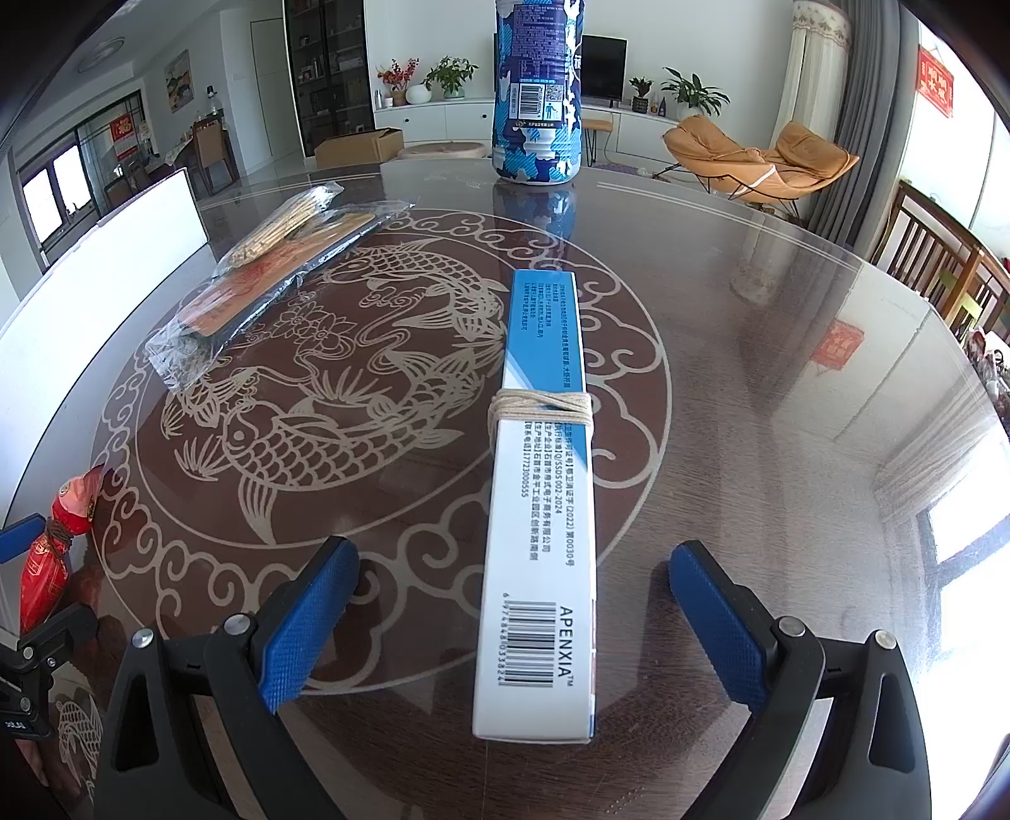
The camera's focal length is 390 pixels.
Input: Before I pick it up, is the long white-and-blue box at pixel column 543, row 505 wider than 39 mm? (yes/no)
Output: No.
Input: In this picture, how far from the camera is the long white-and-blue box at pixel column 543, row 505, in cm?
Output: Somewhere near 8.2 cm.
